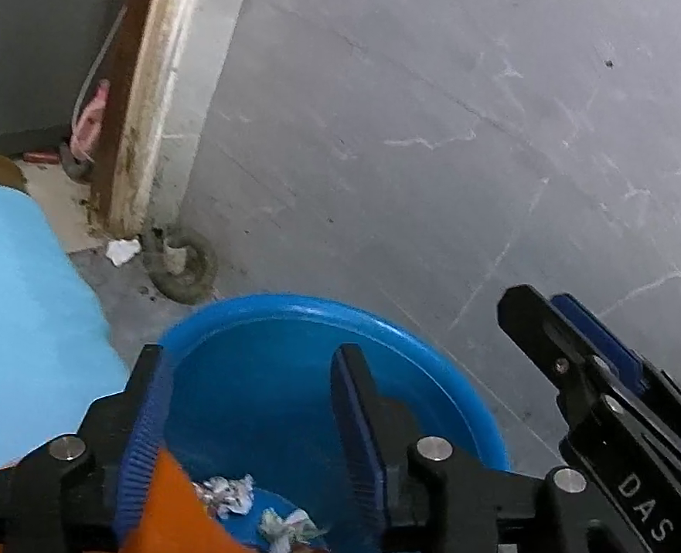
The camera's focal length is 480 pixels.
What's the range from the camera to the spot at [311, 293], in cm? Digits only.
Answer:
78.9
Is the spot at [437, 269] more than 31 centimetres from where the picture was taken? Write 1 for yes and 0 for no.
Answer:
1
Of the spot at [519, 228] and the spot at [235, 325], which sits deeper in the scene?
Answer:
spot at [519, 228]
